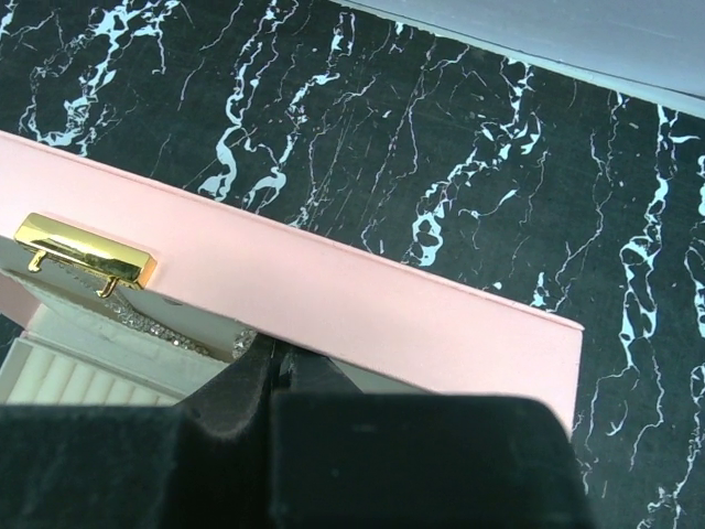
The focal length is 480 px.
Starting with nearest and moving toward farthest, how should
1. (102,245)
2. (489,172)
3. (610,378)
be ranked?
(102,245)
(610,378)
(489,172)

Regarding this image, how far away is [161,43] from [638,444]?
486mm

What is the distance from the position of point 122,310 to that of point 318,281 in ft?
0.51

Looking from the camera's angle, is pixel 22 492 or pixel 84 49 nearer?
pixel 22 492

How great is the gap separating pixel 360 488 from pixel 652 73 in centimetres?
48.8

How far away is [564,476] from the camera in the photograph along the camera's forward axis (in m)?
0.03

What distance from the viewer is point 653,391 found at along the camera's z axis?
1.161 ft

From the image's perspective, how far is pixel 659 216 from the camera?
38.9 cm

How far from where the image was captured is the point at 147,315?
230 mm

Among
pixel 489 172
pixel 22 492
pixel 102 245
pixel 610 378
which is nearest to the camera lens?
pixel 22 492

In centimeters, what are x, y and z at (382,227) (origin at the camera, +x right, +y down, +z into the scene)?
(2.2, -2.8, 37.2)

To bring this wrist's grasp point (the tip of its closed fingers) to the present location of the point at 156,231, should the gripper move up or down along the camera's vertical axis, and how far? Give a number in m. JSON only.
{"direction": "up", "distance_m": 0.027}

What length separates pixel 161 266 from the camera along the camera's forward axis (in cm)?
10.5

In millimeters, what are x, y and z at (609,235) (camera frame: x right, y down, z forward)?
(196, -22, 383)

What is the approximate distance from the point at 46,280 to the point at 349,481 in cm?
24.1

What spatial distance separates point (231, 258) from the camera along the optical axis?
10.8cm

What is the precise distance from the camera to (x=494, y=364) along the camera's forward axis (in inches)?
4.20

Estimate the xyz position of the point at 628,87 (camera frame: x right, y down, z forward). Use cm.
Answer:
(22.9, -14.8, 41.8)

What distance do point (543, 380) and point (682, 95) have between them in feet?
1.39

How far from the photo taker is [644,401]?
35.2 centimetres

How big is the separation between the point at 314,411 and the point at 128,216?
9.2cm

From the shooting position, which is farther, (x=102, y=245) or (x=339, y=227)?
(x=339, y=227)

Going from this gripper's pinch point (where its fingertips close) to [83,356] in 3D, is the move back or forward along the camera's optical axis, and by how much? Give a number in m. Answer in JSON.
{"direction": "forward", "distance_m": 0.117}

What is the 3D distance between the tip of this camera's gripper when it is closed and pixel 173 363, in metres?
0.12

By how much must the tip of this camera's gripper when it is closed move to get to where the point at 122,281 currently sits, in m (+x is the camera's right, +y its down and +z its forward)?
(-0.032, -0.015, -0.043)

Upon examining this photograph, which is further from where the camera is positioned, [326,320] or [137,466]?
[326,320]

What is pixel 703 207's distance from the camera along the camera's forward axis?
393 mm
